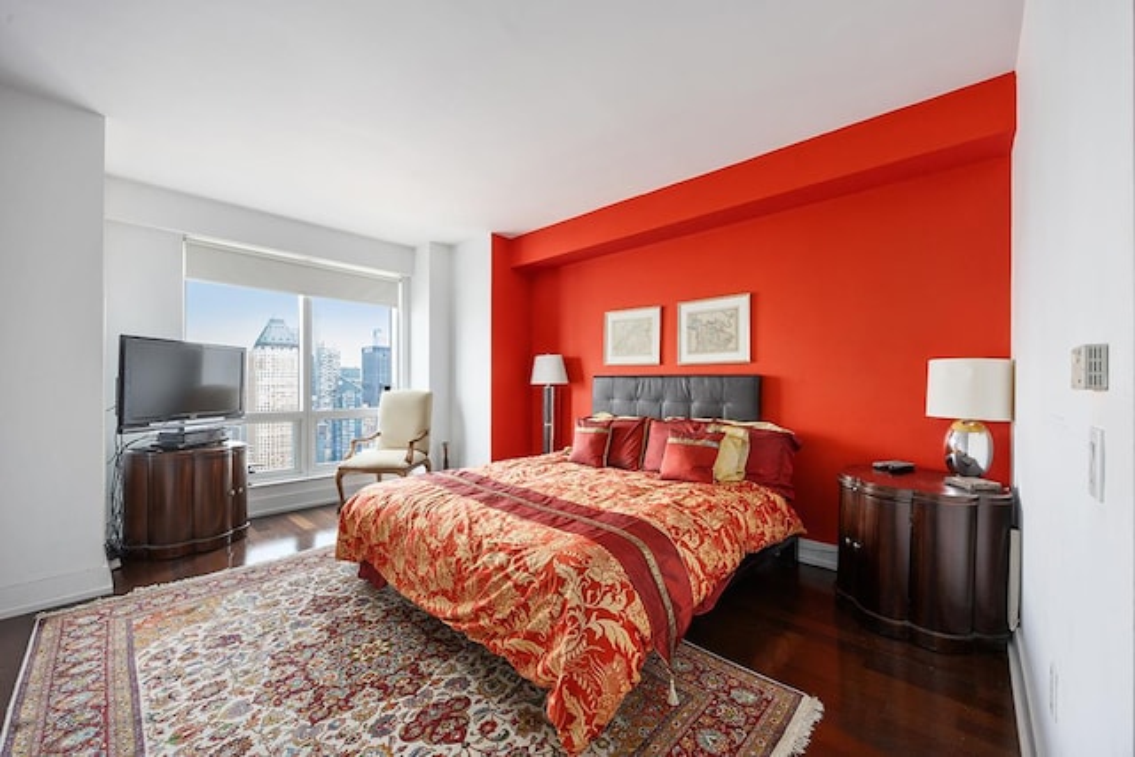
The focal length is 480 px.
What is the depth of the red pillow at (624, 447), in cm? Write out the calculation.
Edge pixels: (630, 417), (623, 469)
True size ~ 39.1 cm
Size in the image = sqrt((630 - 623)**2 + (469 - 417)**2) = 52 px
Distance = focal length * true size / size in the image = 480 * 39.1 / 52 = 360.9 cm
